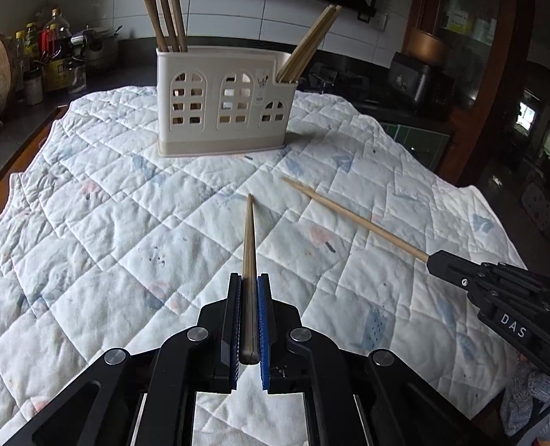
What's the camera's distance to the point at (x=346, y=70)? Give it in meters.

The point at (x=346, y=70) sits about 1.213 m away.

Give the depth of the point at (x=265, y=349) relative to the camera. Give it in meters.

The camera is 0.071 m from the point at (x=265, y=349).

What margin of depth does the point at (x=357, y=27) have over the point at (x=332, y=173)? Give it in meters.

Approximately 0.684 m.

